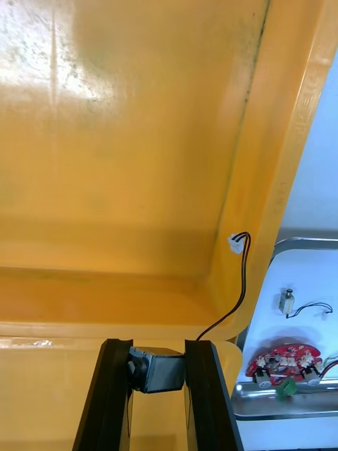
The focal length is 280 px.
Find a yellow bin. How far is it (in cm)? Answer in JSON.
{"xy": [124, 168], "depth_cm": 23.6}
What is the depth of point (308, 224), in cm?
27.8
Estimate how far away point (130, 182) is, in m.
0.241
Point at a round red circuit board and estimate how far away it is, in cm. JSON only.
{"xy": [279, 363], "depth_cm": 33.4}
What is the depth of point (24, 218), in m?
0.245
